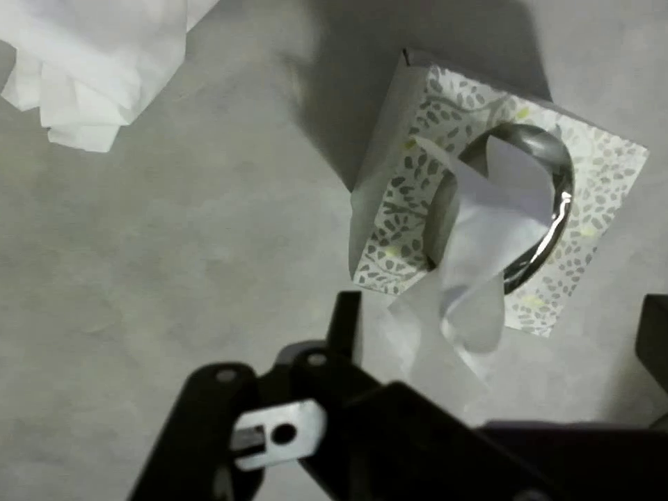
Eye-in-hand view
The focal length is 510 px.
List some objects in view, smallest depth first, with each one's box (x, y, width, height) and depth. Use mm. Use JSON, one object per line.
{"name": "white tissue", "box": [390, 137, 165, 269], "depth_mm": 169}
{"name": "patterned tissue box", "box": [350, 51, 298, 285], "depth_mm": 221}

